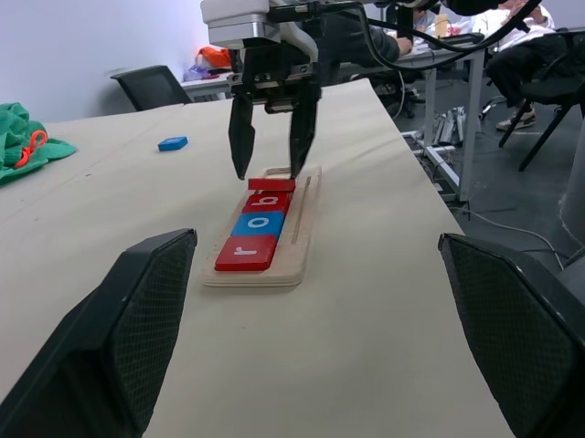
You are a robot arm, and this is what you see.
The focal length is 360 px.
- For the log: distance between point (330, 235) and point (374, 352), in inches? Answer in a sentence.
- In the real scene, point (330, 235) and point (374, 352) are separated by 3.8 inches, point to point.
- Looking at this photo, what's the depth of point (8, 170), in inches? Answer in a sentence.
- The distance from the camera to point (8, 170) is 17.3 inches.
- Work out whether point (330, 235) or point (235, 110) is the more distant one. Answer in a sentence.
- Looking at point (330, 235) and point (235, 110), the one further back is point (235, 110).
